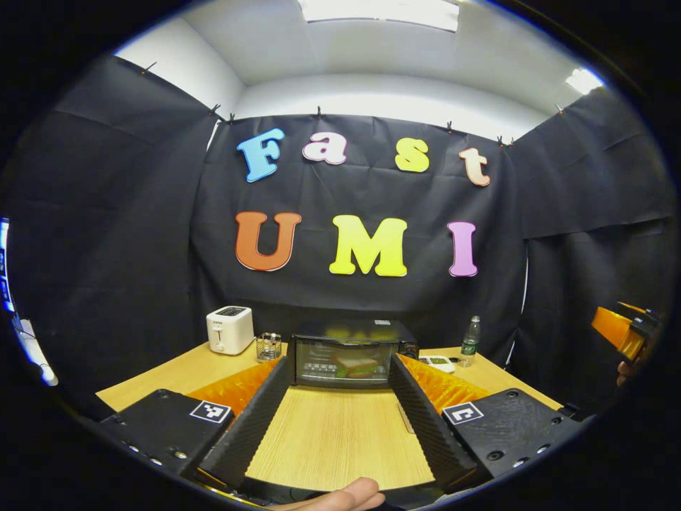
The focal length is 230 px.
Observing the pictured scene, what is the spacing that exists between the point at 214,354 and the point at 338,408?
0.47 metres

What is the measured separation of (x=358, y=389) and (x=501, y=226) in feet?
3.42

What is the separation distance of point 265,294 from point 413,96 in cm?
168.0

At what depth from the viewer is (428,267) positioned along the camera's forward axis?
93.4cm

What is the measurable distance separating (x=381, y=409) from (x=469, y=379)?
31.0 cm

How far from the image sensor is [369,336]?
526 millimetres

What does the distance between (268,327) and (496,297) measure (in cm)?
108.1

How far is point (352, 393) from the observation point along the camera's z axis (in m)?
0.50

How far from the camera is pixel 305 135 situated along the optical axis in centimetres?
101.8

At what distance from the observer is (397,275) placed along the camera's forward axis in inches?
37.05

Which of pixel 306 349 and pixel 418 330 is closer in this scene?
pixel 306 349

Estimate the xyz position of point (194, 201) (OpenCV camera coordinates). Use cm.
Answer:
(-71.5, -30.2, 91.7)

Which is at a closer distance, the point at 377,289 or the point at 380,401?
the point at 380,401

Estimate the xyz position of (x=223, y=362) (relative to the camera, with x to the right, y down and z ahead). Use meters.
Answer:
(-0.378, 0.387, 0.582)

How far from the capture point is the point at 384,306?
3.009 feet

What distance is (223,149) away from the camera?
0.98 meters

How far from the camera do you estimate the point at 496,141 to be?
3.145 feet

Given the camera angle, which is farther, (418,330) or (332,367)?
(418,330)

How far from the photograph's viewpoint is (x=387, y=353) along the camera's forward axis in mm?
501

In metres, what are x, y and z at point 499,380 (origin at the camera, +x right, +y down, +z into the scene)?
(0.479, 0.427, 0.454)

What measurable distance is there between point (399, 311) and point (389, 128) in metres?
1.05
